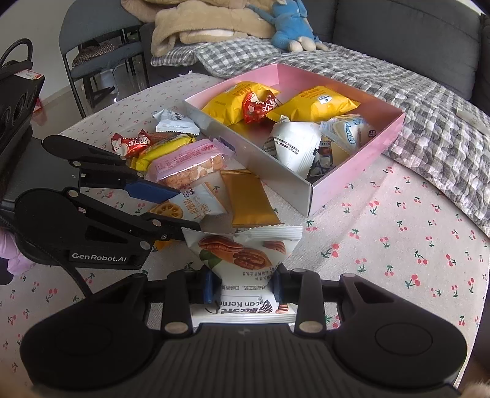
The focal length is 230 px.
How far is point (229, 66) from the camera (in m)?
0.528
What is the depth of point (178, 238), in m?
0.168
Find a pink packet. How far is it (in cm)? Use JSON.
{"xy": [196, 159], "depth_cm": 23.5}
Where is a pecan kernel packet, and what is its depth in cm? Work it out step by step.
Position in the image: (245, 259)
Opposite edges: (242, 231), (242, 313)
Apparent size = 313 − 231 = 82 px
Real size ≈ 4.5 cm
Distance from the camera = focal length × real size ÷ apparent size = 230 × 4.5 ÷ 82 = 12.6 cm
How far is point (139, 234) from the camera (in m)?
0.139
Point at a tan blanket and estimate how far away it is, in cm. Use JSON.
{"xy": [191, 17], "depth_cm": 59.6}
